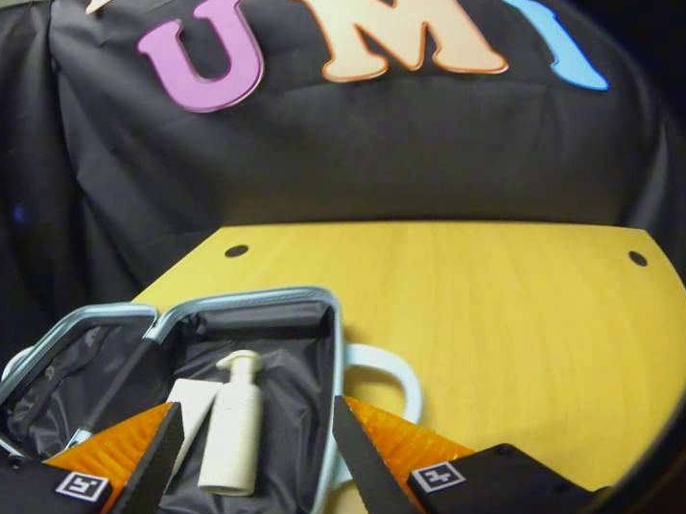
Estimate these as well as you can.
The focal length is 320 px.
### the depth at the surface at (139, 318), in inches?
roughly 14.7 in

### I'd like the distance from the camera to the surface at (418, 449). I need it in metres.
roughly 0.093 m

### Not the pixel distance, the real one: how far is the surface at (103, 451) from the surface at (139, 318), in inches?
roughly 14.9 in

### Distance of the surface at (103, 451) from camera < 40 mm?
no

